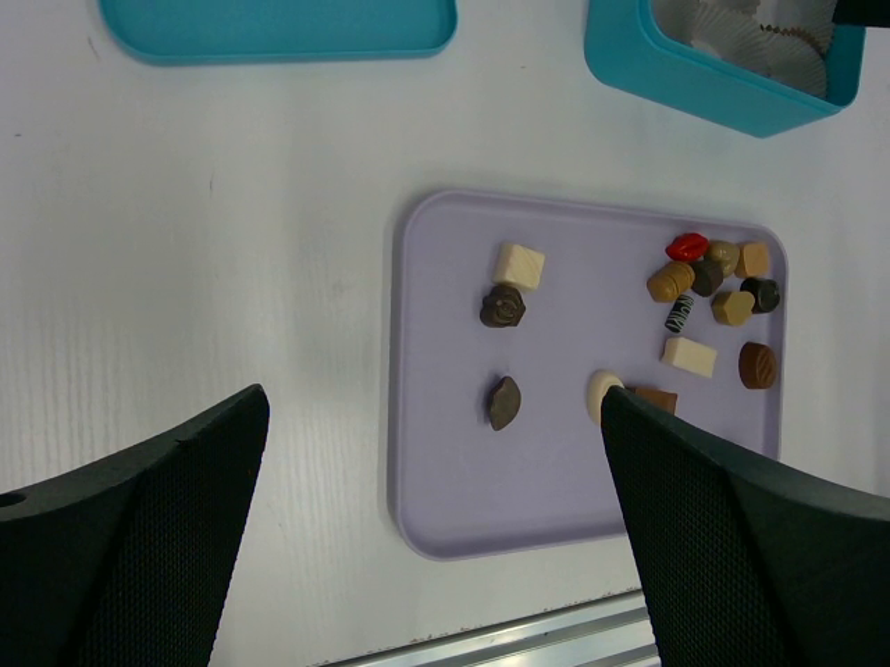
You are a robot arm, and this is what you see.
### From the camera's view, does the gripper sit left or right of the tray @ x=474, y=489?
left

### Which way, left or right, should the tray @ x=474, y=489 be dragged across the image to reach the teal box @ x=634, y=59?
right

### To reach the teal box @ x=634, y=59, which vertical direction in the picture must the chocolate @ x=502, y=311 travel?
up

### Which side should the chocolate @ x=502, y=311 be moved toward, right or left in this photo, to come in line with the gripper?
left

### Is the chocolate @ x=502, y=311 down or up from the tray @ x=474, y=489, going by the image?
up

